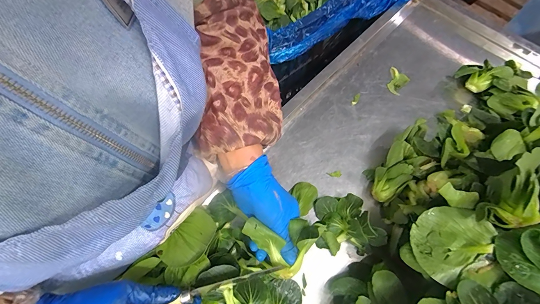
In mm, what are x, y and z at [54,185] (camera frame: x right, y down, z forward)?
(-128, 20, 163)

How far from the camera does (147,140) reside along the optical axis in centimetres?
20.0

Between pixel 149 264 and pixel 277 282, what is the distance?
162mm

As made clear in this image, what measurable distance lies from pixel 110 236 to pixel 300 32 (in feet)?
1.414

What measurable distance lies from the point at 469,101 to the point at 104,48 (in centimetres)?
55.3

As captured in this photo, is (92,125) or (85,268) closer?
(92,125)

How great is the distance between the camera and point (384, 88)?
488 millimetres

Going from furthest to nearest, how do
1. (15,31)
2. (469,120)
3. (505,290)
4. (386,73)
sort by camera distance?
(386,73) → (469,120) → (505,290) → (15,31)

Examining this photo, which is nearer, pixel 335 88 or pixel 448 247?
pixel 448 247

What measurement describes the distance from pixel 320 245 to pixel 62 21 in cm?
35.9

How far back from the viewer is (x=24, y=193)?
15.0 centimetres

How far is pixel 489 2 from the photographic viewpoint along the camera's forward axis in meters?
1.626

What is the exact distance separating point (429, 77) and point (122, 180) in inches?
20.37

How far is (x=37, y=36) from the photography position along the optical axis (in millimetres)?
130

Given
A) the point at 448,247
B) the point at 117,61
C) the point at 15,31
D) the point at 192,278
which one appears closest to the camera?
the point at 15,31

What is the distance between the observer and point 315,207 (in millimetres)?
405

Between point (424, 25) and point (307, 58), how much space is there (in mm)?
253

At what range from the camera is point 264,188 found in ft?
1.019

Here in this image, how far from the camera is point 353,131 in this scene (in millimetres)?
453

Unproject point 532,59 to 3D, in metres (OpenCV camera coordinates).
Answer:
(0.483, -0.169, 0.504)

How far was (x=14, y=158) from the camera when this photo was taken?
0.144 meters

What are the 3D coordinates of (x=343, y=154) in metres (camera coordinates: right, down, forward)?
(0.117, 0.004, 0.437)
